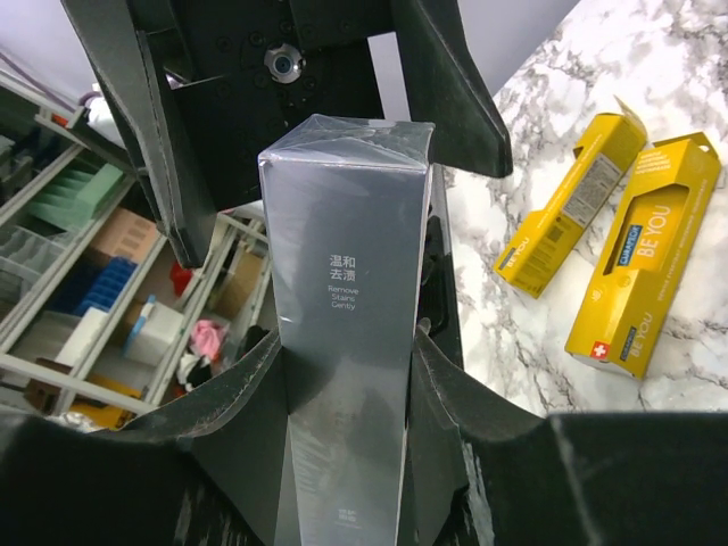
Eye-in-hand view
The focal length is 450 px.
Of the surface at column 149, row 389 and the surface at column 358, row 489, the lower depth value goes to the surface at column 358, row 489.
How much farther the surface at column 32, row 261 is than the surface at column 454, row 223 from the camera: 150 centimeters.
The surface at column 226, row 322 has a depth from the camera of 257 centimeters.
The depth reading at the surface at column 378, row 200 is 10 centimeters.
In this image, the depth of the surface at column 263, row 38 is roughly 18 centimeters.
